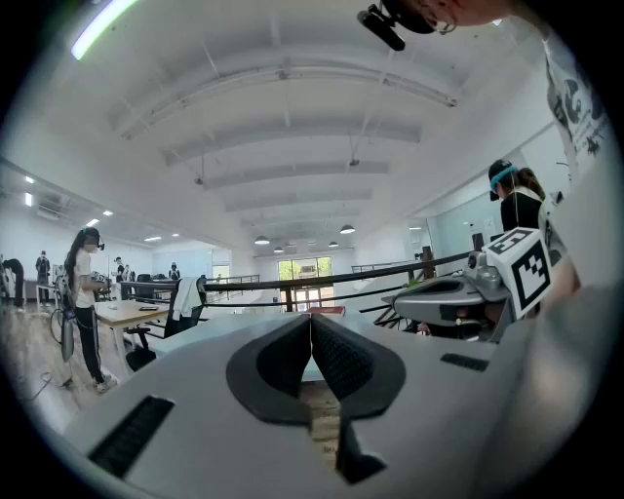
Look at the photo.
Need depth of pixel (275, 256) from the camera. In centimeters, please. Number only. 642.5
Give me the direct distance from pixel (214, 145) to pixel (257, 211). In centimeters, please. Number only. 340.0
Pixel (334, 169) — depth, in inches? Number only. 159.9
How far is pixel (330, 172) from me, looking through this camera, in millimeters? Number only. 4067
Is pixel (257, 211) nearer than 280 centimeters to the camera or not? No.
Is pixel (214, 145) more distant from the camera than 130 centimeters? Yes.
